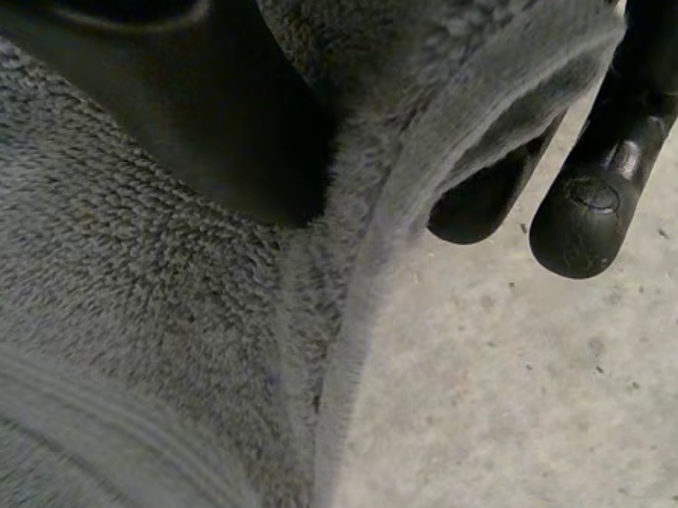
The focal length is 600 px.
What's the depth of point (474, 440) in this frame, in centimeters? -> Approximately 52.2 centimeters.
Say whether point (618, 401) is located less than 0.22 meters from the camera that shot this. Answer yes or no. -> No.
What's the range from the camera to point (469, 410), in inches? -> Approximately 20.8 inches.
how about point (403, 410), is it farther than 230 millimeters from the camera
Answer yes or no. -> Yes.
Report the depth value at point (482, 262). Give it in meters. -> Approximately 0.559 meters.
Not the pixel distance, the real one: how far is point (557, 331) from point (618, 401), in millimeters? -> Approximately 78 millimeters.
